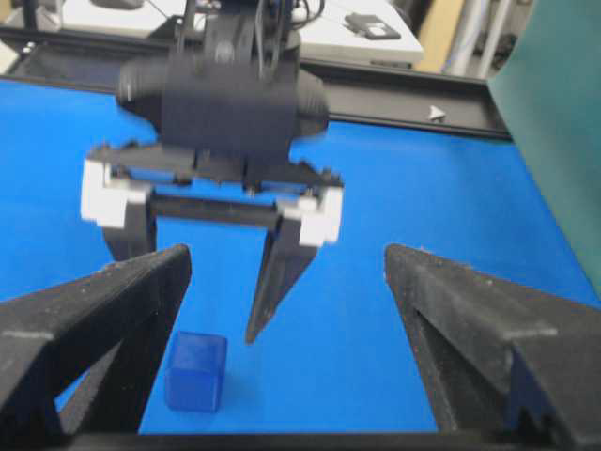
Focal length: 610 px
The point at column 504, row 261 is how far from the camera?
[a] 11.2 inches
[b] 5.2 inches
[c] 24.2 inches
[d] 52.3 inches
[c] 24.2 inches
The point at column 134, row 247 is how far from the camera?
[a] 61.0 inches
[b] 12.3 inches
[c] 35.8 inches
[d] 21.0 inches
[b] 12.3 inches
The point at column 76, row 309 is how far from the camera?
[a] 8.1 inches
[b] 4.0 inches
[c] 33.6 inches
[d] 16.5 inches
[b] 4.0 inches
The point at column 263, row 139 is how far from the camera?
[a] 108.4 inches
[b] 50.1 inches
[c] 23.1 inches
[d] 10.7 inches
[d] 10.7 inches
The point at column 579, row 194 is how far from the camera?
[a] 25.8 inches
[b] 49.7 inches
[a] 25.8 inches
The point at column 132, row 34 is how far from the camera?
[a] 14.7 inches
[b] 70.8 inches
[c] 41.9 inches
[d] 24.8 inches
[c] 41.9 inches
